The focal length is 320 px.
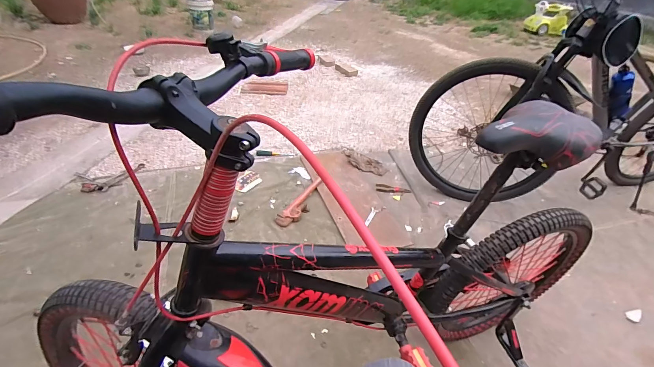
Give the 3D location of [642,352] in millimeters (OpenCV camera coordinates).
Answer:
(956, 513, 959)

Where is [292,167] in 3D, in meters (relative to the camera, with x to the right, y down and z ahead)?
(-0.175, -0.084, 1.620)

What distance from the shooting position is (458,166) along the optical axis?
162.0 centimetres

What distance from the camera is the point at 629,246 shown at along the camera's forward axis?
1339mm

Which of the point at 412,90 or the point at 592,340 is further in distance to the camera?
the point at 412,90

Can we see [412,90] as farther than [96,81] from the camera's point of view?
Yes

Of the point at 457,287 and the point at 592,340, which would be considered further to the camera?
the point at 592,340

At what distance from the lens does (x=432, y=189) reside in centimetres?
156.3

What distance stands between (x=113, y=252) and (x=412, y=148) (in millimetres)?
1281

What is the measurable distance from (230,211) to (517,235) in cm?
103.8

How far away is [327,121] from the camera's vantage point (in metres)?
2.082

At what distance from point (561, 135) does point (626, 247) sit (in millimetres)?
1332

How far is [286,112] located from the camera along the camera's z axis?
7.041 feet

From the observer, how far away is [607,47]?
1111 millimetres

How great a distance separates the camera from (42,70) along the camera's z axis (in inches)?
77.24

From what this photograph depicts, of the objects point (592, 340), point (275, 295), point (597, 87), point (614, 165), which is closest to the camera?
point (275, 295)

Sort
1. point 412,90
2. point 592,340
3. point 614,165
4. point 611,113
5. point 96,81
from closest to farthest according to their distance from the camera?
point 592,340 < point 611,113 < point 614,165 < point 96,81 < point 412,90

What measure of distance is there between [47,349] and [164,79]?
0.653 meters

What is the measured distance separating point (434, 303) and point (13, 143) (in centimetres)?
189.5

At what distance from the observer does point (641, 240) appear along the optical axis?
1.389m

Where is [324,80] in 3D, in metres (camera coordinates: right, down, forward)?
(-0.021, -0.855, 2.633)

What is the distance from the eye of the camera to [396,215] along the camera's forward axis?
1.400m

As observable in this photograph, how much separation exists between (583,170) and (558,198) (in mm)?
175
